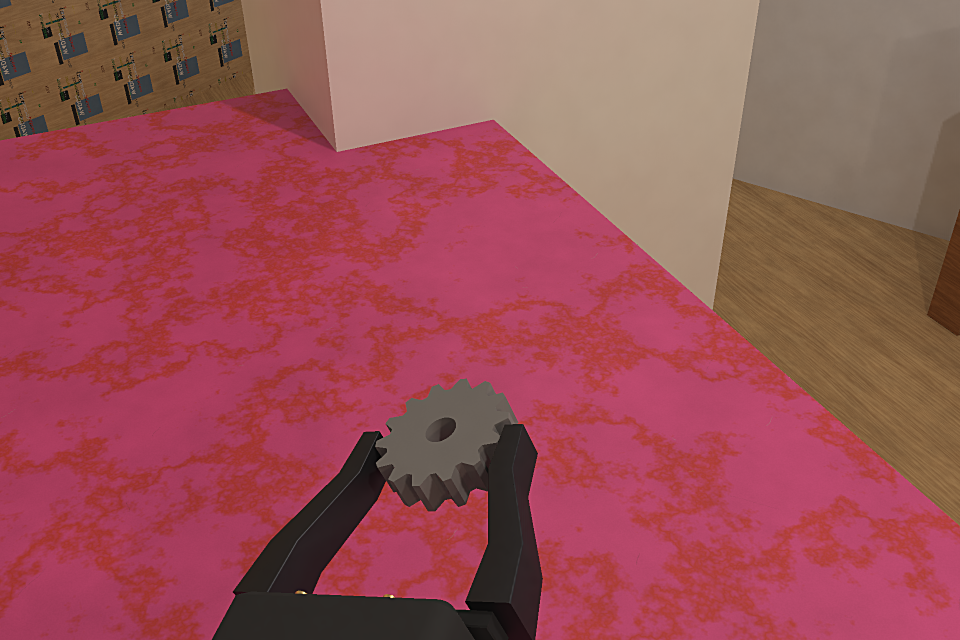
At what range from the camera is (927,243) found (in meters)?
2.28

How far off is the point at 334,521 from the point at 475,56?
64.0cm

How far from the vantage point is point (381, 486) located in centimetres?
38.6

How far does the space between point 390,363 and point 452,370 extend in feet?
0.14

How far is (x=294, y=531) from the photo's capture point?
36.0 cm

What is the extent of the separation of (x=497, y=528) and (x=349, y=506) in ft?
0.24

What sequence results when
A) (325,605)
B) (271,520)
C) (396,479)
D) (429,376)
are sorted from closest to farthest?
1. (325,605)
2. (396,479)
3. (271,520)
4. (429,376)

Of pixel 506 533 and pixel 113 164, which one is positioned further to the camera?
pixel 113 164

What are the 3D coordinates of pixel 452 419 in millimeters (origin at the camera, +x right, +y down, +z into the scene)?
(-11, 38, 379)

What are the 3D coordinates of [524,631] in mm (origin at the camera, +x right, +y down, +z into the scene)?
(14, 96, 304)

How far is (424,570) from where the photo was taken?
511 mm

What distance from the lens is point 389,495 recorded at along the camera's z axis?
1.821ft

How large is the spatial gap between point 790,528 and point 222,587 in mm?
301

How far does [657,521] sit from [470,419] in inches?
8.02

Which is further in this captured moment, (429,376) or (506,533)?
(429,376)

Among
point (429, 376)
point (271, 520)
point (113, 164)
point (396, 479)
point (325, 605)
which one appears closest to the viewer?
point (325, 605)

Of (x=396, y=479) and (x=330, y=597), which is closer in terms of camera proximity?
(x=330, y=597)

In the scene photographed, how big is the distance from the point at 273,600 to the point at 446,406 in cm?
10.4

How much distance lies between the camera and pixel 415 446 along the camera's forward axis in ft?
1.23

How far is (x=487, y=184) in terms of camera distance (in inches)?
33.65

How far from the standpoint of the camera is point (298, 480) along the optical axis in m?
0.57

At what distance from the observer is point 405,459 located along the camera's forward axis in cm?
37.1

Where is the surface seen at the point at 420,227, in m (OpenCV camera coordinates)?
(-0.048, -0.075, 0.797)
